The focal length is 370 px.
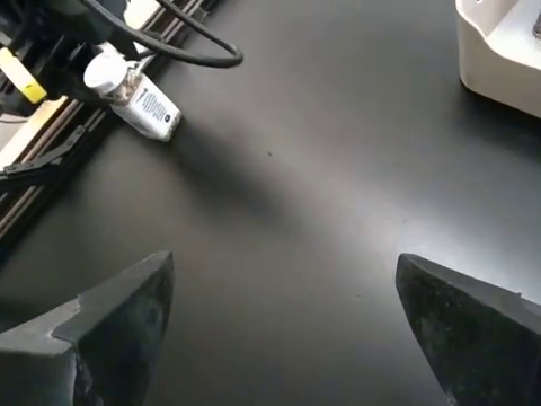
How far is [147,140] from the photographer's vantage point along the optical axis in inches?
18.45

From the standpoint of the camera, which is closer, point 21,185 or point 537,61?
point 537,61

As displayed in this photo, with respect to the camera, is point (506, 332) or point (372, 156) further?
point (372, 156)

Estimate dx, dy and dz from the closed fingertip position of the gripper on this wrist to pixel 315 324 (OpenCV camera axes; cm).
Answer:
(3.3, 8.1, 19.5)

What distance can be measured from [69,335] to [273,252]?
28.8cm

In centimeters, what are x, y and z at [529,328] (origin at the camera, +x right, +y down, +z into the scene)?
(4.4, 2.1, 6.5)

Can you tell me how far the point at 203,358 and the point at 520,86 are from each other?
33.6cm

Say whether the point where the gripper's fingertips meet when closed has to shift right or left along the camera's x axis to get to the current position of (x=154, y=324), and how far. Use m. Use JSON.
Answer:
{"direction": "left", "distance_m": 0.034}

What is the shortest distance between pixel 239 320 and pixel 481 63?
11.33 inches

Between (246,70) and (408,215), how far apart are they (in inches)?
10.43

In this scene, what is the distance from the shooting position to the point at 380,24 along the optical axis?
401 mm

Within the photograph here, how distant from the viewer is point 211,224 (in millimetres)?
380

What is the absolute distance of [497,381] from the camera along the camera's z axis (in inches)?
2.83

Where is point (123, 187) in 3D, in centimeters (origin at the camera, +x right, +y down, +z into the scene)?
(-18.6, -1.9, 45.2)

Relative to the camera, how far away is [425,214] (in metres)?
0.307

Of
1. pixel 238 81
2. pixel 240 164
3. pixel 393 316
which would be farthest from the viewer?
pixel 238 81

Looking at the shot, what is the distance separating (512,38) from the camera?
329mm

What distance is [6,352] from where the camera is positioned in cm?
4.4

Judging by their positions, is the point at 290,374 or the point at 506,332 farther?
the point at 290,374

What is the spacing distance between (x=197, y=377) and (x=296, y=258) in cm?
13.8

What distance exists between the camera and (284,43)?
17.48 inches

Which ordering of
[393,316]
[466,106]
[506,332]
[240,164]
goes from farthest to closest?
[240,164], [466,106], [393,316], [506,332]

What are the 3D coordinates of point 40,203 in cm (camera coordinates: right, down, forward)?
(-32.4, 0.1, 49.3)

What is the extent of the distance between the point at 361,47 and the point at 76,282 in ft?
1.374

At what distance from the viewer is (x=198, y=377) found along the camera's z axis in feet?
1.056

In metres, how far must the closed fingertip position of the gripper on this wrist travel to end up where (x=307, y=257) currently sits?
0.224

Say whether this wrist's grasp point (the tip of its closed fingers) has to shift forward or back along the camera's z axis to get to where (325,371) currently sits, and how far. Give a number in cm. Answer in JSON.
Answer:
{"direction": "forward", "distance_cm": 17.9}
